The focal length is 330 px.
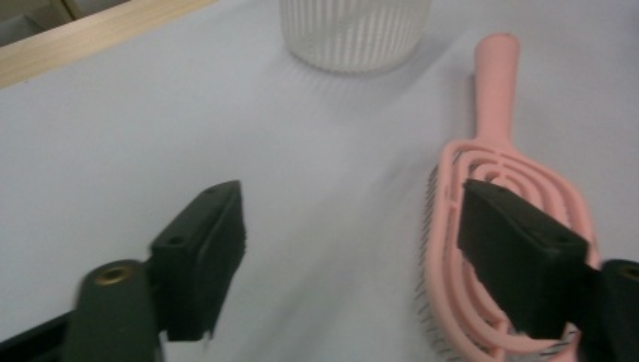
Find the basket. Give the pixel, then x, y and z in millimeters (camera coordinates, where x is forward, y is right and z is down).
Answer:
[354, 29], at (221, 25, -102)

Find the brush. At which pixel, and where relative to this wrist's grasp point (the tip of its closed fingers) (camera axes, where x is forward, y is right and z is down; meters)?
[498, 151], offset (0.068, 0.089, -0.023)

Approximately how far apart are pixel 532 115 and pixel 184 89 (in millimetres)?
257

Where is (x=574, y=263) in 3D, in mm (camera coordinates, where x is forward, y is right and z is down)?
(66, 52, 17)

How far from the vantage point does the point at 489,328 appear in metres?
0.124

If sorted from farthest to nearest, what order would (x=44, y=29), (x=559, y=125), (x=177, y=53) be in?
1. (x=44, y=29)
2. (x=177, y=53)
3. (x=559, y=125)

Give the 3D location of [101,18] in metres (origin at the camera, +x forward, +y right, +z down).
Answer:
(0.326, -0.219, -0.163)

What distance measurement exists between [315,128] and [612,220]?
18.6 cm

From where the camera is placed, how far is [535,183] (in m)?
0.169

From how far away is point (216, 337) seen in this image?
0.477 feet

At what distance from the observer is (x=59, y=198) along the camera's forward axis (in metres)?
0.183

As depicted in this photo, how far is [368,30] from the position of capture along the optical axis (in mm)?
220

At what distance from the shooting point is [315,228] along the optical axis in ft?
0.586

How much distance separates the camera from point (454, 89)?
251 millimetres

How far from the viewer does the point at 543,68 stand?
0.272 m

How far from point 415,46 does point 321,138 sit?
0.453 ft

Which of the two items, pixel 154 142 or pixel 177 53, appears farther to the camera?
pixel 177 53

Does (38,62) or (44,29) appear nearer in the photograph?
(38,62)
